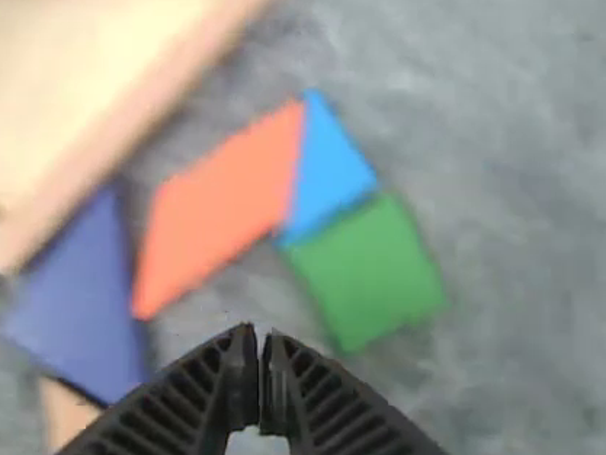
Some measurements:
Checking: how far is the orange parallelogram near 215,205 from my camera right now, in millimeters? The camera sees the orange parallelogram near 215,205 at a depth of 179 mm.
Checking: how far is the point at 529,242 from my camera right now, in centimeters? Measured from the camera, the point at 529,242 is 20.5 cm away.
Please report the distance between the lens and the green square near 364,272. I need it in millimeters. The green square near 364,272 is at a depth of 184 mm.
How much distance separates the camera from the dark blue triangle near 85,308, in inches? Looking through the camera, the dark blue triangle near 85,308 is about 6.7 in away.
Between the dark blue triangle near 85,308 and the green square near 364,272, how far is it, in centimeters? The actual distance between the green square near 364,272 and the dark blue triangle near 85,308 is close to 7.6 cm.
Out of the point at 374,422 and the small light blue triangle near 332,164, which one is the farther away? Comparing the small light blue triangle near 332,164 and the point at 374,422, the more distant object is the small light blue triangle near 332,164.
